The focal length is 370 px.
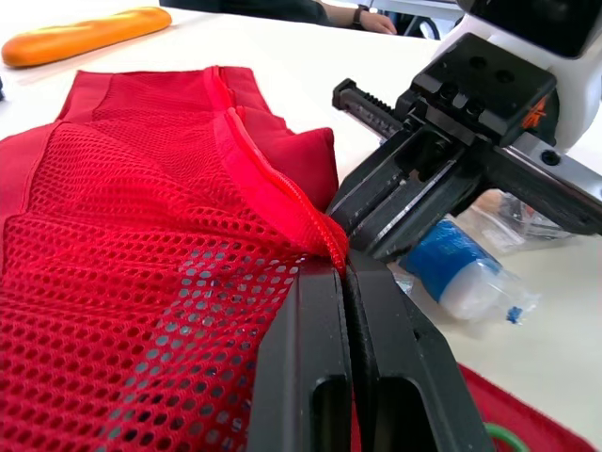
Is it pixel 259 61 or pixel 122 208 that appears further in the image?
pixel 259 61

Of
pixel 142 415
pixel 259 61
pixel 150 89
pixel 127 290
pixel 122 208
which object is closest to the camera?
pixel 142 415

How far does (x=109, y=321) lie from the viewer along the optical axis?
102mm

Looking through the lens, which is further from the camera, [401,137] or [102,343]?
[401,137]

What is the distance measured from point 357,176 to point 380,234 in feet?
0.083

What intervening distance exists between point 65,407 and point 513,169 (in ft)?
0.473

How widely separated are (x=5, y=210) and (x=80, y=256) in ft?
0.188

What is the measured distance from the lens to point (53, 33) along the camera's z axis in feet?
1.341

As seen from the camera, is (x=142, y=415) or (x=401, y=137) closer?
(x=142, y=415)

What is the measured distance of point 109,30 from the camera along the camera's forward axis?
17.94 inches

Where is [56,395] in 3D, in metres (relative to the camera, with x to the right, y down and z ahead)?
(-0.061, 0.041, 0.089)

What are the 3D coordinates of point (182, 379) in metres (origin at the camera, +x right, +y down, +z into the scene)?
(-0.028, 0.036, 0.086)

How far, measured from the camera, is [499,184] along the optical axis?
0.128 meters

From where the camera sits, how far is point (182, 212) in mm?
127

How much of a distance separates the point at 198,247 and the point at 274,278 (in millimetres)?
27

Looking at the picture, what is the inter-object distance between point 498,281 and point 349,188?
0.081m

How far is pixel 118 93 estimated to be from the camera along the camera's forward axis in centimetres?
29.5

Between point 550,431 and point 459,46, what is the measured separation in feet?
0.461

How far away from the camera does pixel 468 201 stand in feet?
0.465

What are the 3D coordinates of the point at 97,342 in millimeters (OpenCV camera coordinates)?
(-55, 31, 97)

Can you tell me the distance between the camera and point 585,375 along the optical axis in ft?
0.490

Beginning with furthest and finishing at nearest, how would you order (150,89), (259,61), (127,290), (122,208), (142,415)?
1. (259,61)
2. (150,89)
3. (122,208)
4. (127,290)
5. (142,415)

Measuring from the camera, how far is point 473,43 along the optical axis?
131 mm
